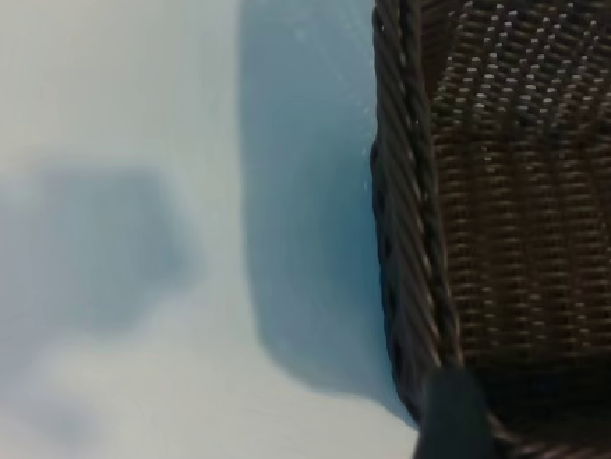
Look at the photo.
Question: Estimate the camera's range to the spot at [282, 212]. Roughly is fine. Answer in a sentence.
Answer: The photo places the spot at [282, 212] at a depth of 9 inches.

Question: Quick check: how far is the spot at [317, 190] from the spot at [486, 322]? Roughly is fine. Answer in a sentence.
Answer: The segment joining the spot at [317, 190] and the spot at [486, 322] has a length of 3 inches.

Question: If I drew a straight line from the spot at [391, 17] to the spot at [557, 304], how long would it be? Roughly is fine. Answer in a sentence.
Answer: Measured point to point, the spot at [391, 17] and the spot at [557, 304] are 4 inches apart.

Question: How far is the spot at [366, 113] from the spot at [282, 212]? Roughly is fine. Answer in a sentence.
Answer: Taking depth into account, the spot at [366, 113] and the spot at [282, 212] are 2 inches apart.

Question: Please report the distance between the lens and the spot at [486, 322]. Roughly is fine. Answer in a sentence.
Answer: The spot at [486, 322] appears at a camera distance of 9 inches.

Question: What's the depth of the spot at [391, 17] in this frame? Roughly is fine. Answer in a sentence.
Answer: The spot at [391, 17] has a depth from the camera of 7 inches.

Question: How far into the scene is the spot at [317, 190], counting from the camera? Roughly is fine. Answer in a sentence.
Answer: From the lens, the spot at [317, 190] is about 9 inches away.

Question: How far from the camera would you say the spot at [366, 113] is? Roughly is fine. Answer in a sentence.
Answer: The z-distance from the camera to the spot at [366, 113] is 10 inches.

